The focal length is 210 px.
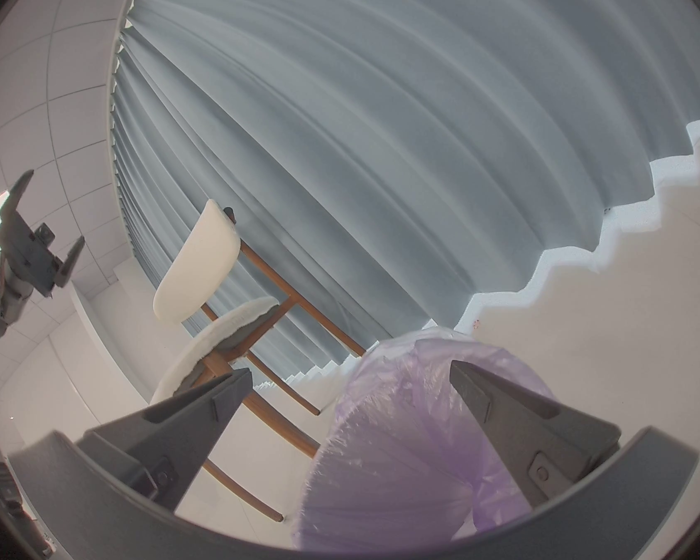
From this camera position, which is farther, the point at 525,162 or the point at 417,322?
the point at 417,322

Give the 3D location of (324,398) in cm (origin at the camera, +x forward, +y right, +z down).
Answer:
(85.1, -11.1, 50.3)

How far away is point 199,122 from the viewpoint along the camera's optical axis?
54.6cm

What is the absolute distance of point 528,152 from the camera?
28.3 cm

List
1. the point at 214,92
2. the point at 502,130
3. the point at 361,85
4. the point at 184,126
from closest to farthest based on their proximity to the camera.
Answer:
1. the point at 502,130
2. the point at 361,85
3. the point at 214,92
4. the point at 184,126

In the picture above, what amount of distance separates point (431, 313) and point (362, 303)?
8.43 inches

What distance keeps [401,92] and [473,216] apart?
309 millimetres

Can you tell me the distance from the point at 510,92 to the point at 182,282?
3.263 feet

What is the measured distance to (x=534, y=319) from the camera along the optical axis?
0.338m

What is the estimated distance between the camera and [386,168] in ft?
1.516

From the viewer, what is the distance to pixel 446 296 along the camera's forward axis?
1.702 feet

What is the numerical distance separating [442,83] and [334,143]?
29.9 centimetres

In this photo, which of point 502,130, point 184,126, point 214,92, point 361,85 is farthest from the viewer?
point 184,126

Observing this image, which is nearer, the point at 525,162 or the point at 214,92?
the point at 525,162

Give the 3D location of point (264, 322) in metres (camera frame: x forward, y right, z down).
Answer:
(0.561, -0.234, 0.118)

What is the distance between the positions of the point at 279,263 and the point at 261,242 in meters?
0.102

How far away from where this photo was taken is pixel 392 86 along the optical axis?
1.152 ft

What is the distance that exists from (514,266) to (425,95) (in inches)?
16.56

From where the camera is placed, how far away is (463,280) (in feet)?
1.754

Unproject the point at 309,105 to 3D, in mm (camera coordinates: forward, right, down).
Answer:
(430, -103, -431)

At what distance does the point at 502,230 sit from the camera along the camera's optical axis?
14.94 inches

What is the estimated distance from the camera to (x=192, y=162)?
688 mm

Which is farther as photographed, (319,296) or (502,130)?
(319,296)
